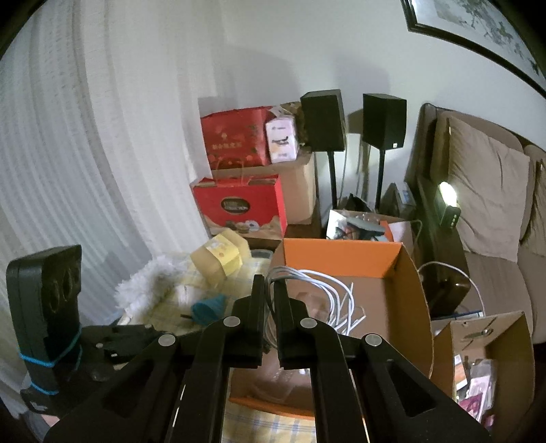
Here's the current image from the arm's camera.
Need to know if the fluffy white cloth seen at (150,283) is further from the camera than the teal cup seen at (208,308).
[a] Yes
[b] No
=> a
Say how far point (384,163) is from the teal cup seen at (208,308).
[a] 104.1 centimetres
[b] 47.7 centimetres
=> a
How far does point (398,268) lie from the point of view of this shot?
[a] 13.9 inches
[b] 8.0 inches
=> a
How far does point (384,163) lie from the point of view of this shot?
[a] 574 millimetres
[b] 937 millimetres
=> b
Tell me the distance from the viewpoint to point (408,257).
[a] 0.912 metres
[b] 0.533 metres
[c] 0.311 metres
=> c
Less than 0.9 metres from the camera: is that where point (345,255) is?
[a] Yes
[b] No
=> a
